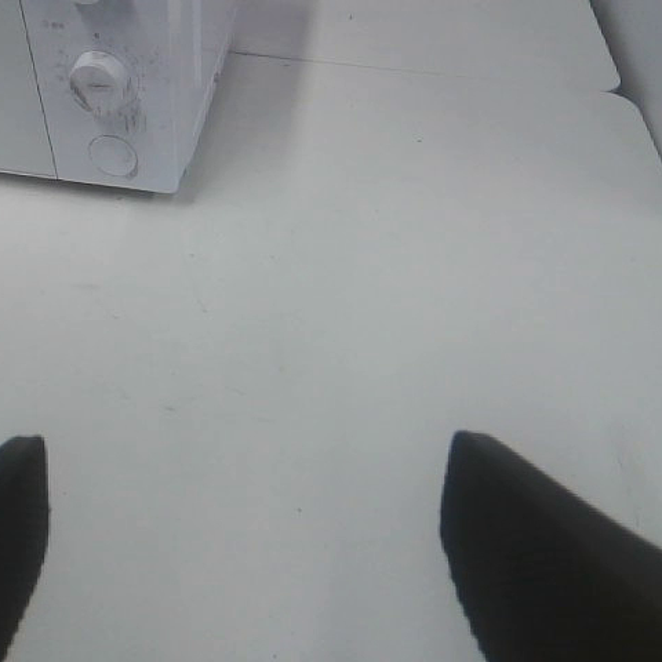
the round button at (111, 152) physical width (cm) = 3.4
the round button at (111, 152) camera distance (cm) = 50.0
